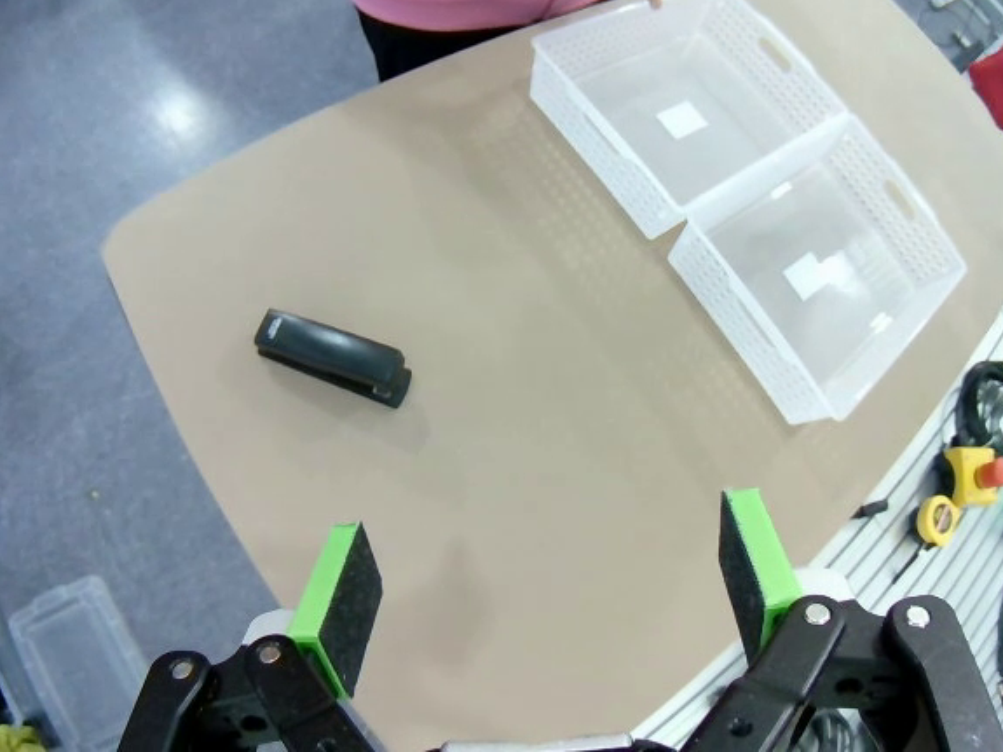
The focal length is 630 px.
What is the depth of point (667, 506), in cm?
49.2
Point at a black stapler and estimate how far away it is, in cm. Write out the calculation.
Position in the image: (365, 367)
Edges: (261, 325), (409, 383)
Size in the image = √((409 − 261)² + (383 − 325)²) = 159 px
Real size ≈ 11.9 cm
Distance from the camera = focal length × real size / size in the image = 630 × 11.9 / 159 = 47.2 cm
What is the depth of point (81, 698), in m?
1.041
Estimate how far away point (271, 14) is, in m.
1.718
